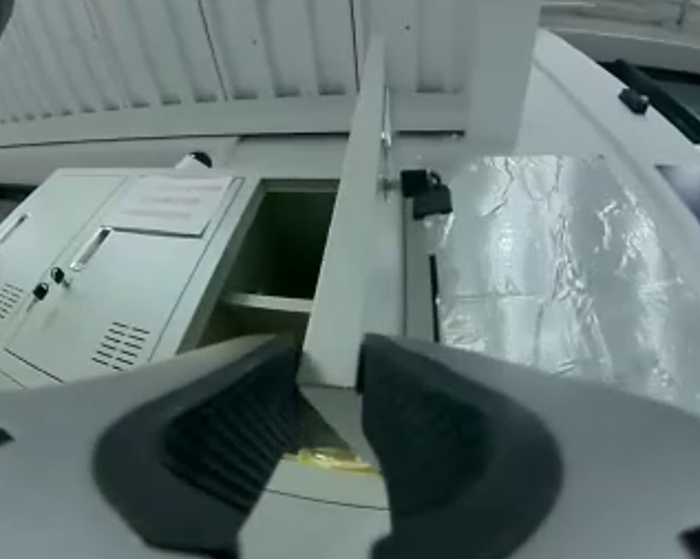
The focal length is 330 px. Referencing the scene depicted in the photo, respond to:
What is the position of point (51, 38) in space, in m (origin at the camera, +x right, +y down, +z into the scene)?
(-1.834, -1.300, 1.187)

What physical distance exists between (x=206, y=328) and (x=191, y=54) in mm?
1586

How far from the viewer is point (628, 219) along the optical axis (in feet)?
1.686

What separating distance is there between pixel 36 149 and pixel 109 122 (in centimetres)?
71.0

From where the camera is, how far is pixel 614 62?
2492 millimetres

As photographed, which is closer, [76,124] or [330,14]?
[330,14]

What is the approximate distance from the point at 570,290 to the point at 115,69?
224.1cm

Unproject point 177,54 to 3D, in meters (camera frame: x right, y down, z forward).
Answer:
(-0.906, -1.112, 1.305)

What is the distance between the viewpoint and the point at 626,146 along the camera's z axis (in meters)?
1.229

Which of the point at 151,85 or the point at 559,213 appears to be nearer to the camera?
the point at 559,213

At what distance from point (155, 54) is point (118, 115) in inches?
20.82

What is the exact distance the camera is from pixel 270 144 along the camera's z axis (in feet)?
4.813

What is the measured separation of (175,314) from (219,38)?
1498mm

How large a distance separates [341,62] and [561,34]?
280.3 centimetres

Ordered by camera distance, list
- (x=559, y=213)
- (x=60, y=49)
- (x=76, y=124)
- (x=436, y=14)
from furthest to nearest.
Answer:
(x=76, y=124), (x=60, y=49), (x=436, y=14), (x=559, y=213)

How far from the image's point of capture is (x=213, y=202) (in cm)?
54.5

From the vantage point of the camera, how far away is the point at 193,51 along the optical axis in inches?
50.94

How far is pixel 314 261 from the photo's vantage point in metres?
0.715

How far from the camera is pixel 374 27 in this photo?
45.86 inches

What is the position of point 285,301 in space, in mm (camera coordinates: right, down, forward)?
(-92, 34, 489)

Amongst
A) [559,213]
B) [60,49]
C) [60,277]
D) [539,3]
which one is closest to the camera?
[60,277]

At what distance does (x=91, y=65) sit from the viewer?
53.05 inches

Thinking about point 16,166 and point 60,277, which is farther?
point 16,166
